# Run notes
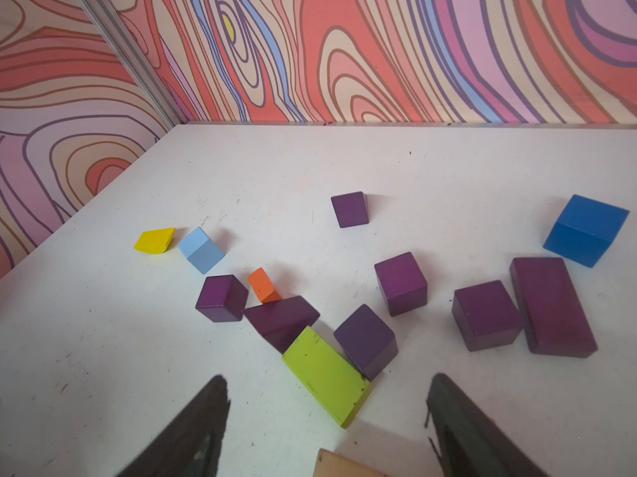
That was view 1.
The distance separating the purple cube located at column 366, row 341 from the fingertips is 8.4 cm.
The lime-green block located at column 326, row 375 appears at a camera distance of 18.4 cm.
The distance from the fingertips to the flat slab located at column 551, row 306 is 16.1 cm.
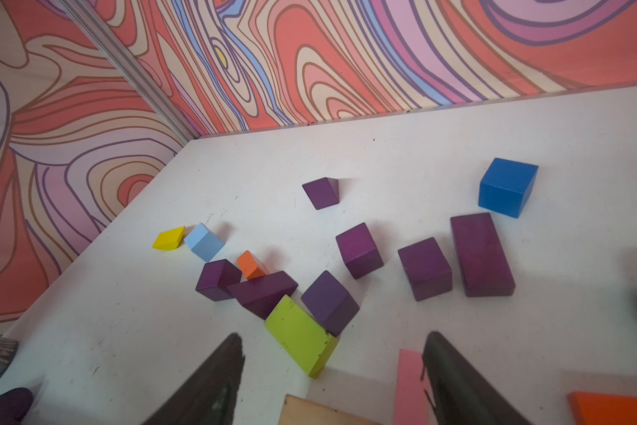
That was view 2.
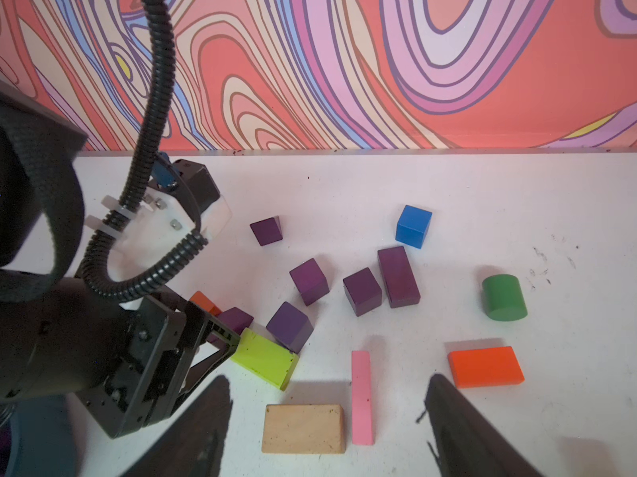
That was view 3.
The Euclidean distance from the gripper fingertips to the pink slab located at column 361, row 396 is 13.6 cm.
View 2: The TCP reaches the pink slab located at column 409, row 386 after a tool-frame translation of 4.3 cm right, 5.8 cm down and 1.9 cm forward.
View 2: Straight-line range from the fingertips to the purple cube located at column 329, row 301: 9.2 cm.
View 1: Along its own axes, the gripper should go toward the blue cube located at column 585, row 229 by 17.0 cm right and 1.3 cm up.
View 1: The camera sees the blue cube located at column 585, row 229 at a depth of 17.8 cm.
